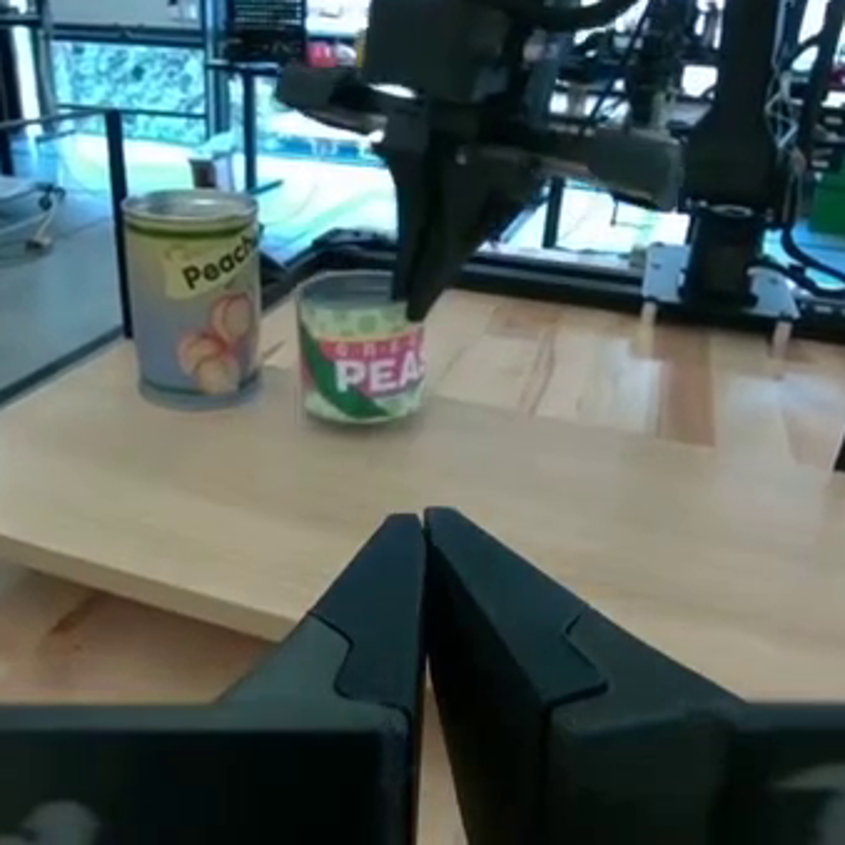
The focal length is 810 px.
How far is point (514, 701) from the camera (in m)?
0.067
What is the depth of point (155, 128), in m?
4.426
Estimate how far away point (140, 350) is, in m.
0.409
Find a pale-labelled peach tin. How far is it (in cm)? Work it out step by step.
Location: (193, 295)
Edge pixels: (131, 301), (260, 294)
Apparent span = sqrt((260 - 131)^2 + (301 - 294)^2) = 129 px
True span: about 6.3 cm
Distance from the camera = focal length * true span / apparent span = 810 * 6.3 / 129 = 39.6 cm
